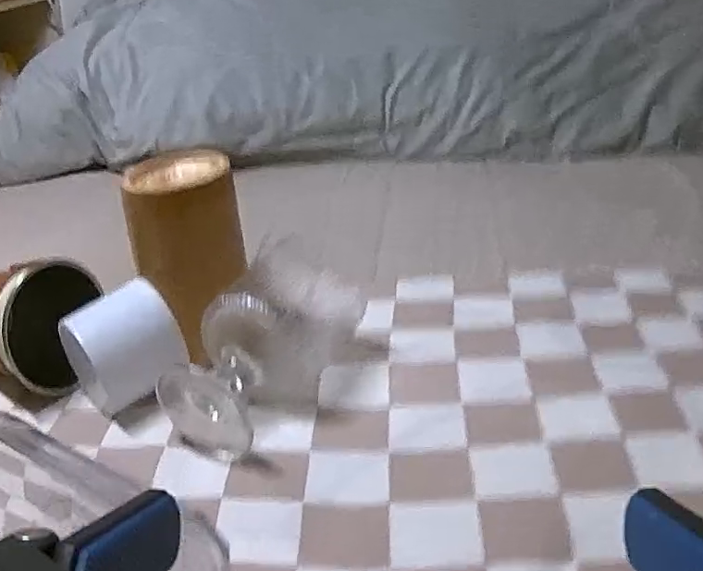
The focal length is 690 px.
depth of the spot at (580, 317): 43.5 cm
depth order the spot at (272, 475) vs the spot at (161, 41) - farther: the spot at (161, 41)
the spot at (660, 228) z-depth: 73.6 cm
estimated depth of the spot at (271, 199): 91.4 cm
